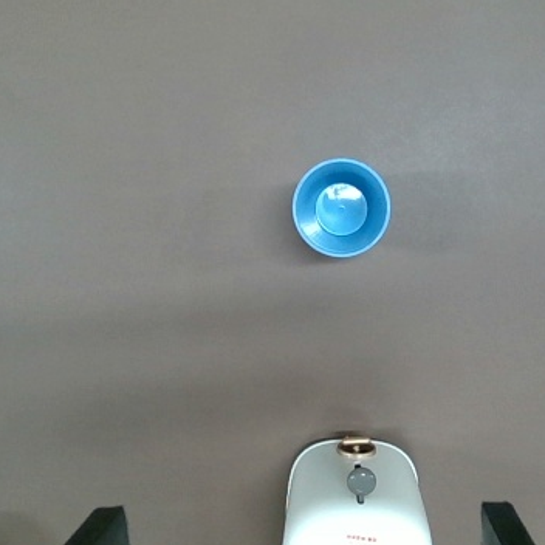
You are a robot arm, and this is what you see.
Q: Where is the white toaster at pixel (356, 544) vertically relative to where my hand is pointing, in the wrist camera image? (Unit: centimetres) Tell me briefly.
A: 18.3 cm down in the wrist view.
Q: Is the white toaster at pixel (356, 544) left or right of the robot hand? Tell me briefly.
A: That's right.
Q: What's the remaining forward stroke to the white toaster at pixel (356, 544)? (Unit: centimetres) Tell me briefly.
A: 31.1 cm along the approach axis.
